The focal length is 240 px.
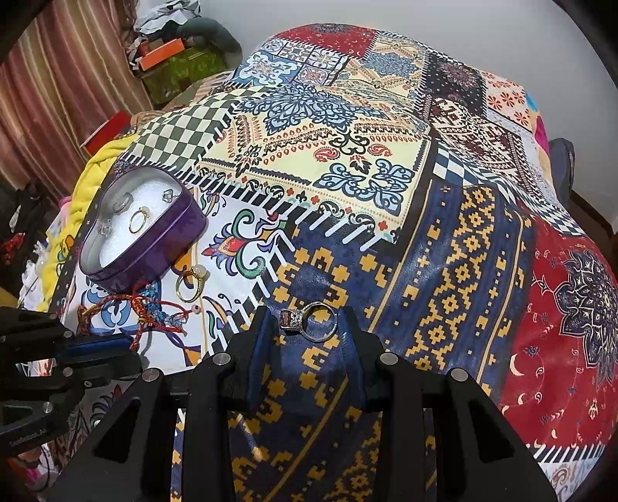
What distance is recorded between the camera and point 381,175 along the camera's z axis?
0.461ft

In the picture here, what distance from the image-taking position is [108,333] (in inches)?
4.71

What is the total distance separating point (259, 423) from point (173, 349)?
0.211 ft

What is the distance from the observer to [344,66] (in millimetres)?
391

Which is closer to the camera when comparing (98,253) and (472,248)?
(472,248)

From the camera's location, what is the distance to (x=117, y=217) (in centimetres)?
15.0

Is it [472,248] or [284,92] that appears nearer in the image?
[472,248]

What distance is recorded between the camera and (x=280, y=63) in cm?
39.3

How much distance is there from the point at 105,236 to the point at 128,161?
12.0cm

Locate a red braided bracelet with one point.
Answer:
(116, 305)

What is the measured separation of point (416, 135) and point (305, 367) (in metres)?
0.191

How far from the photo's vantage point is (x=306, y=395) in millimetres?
102

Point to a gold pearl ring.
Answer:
(191,284)

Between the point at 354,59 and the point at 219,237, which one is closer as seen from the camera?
the point at 219,237

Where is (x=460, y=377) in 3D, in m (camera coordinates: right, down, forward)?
(0.055, 0.042, 0.060)

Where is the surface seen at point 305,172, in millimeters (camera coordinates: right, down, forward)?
(3, -52, 142)

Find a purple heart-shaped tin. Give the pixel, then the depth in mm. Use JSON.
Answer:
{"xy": [155, 247], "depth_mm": 129}

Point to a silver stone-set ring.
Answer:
(315, 321)

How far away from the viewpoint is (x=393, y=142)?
156 mm

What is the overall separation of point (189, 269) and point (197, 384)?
94 mm

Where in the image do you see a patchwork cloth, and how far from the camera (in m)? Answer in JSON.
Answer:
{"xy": [348, 155], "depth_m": 0.148}

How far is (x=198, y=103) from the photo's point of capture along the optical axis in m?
0.230
